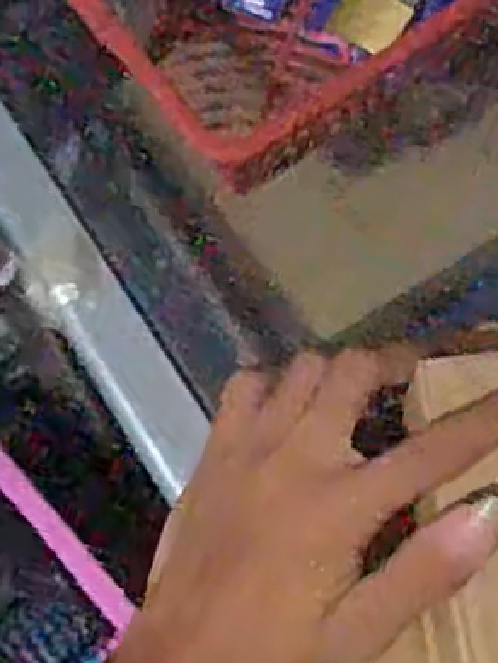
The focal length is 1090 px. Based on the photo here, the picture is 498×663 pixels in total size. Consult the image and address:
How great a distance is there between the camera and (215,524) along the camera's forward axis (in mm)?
393

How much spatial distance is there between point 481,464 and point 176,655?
123 millimetres

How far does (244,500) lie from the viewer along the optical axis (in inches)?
15.39

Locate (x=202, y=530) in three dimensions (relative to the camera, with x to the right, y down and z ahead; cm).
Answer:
(-1.6, 7.0, 39.4)

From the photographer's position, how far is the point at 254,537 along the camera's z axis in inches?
15.20

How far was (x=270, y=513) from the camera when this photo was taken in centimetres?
38.6

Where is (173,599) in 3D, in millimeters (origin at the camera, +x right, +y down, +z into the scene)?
(-26, 93, 391)

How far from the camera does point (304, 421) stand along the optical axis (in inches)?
15.30

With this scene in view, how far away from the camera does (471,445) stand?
370 millimetres

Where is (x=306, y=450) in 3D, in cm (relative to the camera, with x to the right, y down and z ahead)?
(2.0, 4.2, 38.6)

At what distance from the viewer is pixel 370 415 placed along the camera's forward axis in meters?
0.38

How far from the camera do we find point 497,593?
35.4cm

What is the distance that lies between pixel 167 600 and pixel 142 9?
27.5cm

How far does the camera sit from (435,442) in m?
0.37
